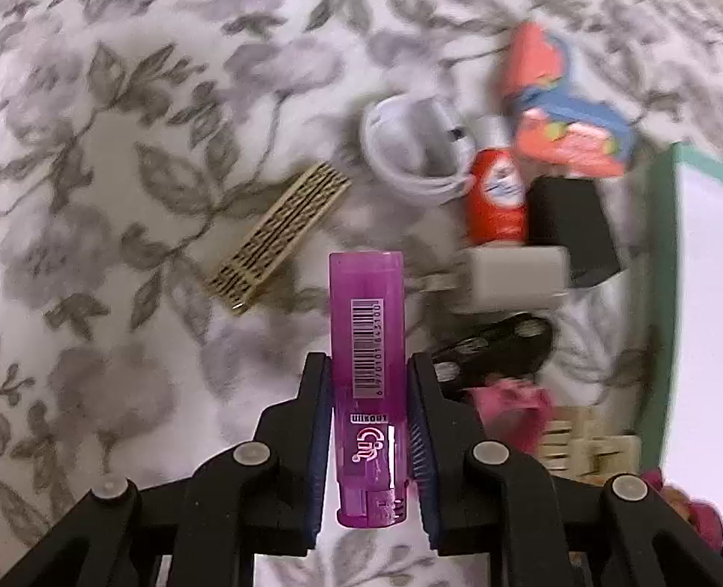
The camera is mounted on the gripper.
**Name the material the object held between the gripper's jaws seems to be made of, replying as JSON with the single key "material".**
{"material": "plastic"}

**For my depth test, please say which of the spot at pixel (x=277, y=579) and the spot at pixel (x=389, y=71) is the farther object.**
The spot at pixel (x=389, y=71).

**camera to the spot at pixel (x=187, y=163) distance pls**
22.0 cm.

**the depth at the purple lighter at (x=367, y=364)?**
11.9 cm.

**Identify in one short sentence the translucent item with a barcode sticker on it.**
It is a purple lighter.

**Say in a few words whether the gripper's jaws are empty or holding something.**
Holding something

